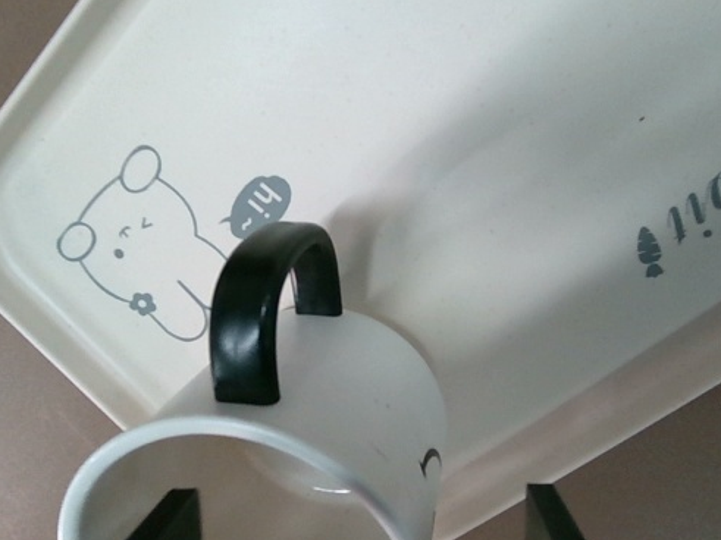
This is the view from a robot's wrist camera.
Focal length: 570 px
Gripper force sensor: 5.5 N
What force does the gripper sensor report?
5.5 N
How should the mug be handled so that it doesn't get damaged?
Gently, without dropping it
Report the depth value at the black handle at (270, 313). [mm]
134
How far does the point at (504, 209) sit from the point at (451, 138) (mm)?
28
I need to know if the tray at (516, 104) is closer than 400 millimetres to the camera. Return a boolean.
true
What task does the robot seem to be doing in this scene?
It seems to be picking up a mug from a tray or placing it there.
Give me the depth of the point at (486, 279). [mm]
190
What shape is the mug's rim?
The rim is round.
